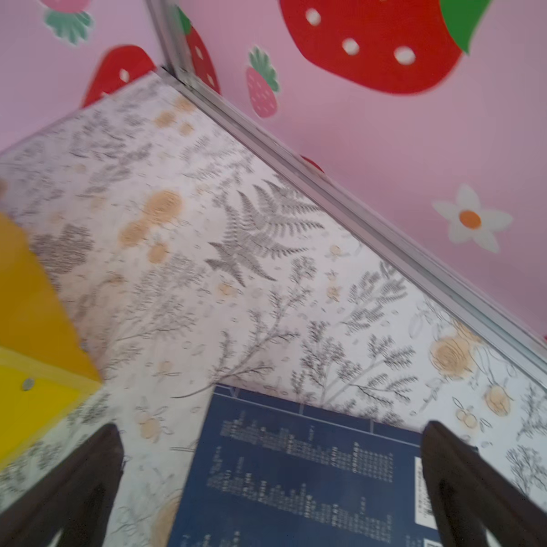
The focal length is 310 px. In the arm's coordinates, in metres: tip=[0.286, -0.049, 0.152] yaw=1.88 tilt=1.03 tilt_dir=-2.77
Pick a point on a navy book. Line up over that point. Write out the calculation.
Navy book: pixel (302, 475)
Going straight down, the gripper lands at: (288, 458)
Offset right in the picture ~ 0.010 m
Offset up in the picture ~ -0.009 m
Picture right, in the arm's axes = (cos(yaw), sin(yaw)) = (cos(1.88), sin(1.88)) = (-0.304, 0.953)
Picture up, in the arm's axes = (-sin(yaw), cos(yaw)) = (-0.953, -0.304)
Move = offset right * picture right + offset up * picture up = 0.010 * (-0.304, 0.953) + (-0.009) * (-0.953, -0.304) = (0.006, 0.012) m
New position = tip + move = (0.286, -0.049) + (0.006, 0.012) = (0.292, -0.037) m
Length of the move = sqrt(0.006**2 + 0.012**2) = 0.013 m
Lined up to begin with (within 0.02 m)? 0.013 < 0.02, so yes
